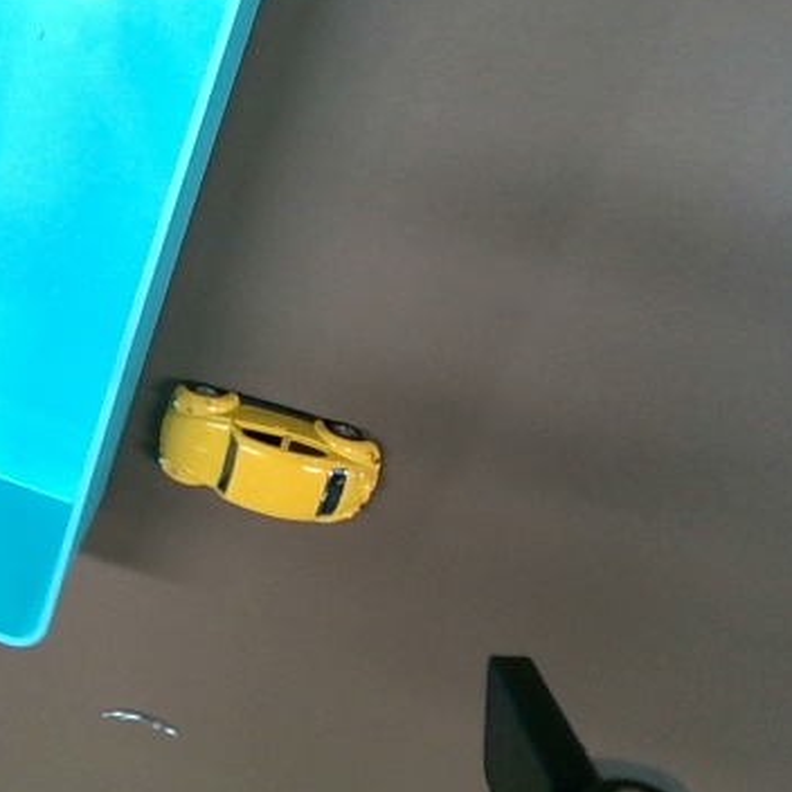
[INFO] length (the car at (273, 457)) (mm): 106
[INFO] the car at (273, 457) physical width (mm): 51
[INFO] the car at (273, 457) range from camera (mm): 398
